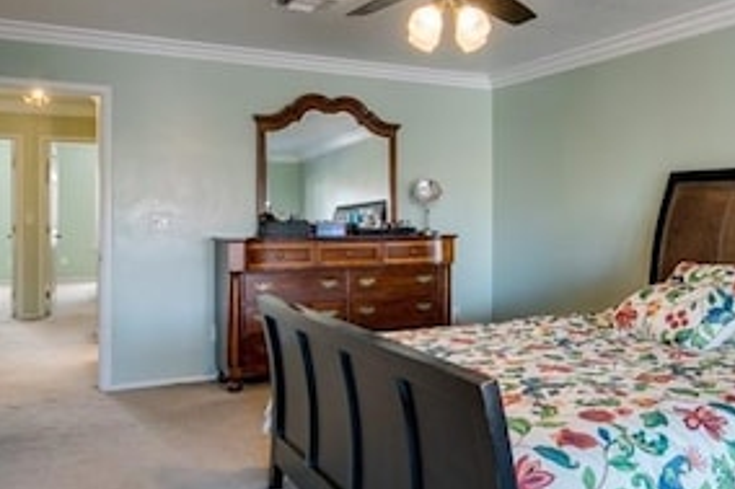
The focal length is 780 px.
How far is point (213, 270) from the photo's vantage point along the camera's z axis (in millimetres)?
6102

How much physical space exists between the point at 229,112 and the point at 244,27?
941 mm

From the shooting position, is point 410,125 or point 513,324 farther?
point 410,125

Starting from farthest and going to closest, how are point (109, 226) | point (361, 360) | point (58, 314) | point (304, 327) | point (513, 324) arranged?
point (58, 314) → point (109, 226) → point (513, 324) → point (304, 327) → point (361, 360)

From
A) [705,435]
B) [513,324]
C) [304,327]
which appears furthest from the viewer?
[513,324]

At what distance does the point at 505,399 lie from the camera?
244 centimetres

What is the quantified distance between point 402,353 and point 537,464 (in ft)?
1.74

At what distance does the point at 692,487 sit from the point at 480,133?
4.95 meters

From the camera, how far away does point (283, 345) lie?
366 centimetres

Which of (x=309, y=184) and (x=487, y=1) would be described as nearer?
(x=487, y=1)

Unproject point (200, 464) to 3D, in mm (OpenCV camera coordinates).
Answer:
(-769, 1066, 4183)

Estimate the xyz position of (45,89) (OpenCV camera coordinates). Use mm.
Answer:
(-2069, -1053, 5716)

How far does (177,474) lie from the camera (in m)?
4.05

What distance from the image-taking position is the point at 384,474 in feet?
8.67

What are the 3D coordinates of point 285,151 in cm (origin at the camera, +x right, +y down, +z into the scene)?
(-58, -73, 625)

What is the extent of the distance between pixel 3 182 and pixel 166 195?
26.2 ft

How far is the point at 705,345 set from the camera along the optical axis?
319 centimetres

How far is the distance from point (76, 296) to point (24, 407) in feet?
20.8

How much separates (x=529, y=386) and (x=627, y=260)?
2.75 metres

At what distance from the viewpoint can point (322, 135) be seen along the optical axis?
20.8ft

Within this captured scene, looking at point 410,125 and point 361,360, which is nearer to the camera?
point 361,360

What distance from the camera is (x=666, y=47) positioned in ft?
15.1

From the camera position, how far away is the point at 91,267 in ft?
43.6
